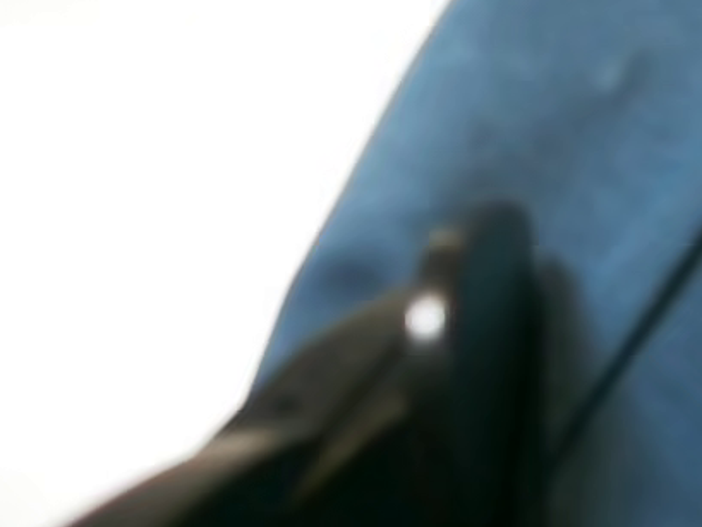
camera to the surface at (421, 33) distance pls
Maybe 13.2 cm.
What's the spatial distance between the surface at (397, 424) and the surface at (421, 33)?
approx 6.4 cm
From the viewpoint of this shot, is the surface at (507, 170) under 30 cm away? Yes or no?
yes
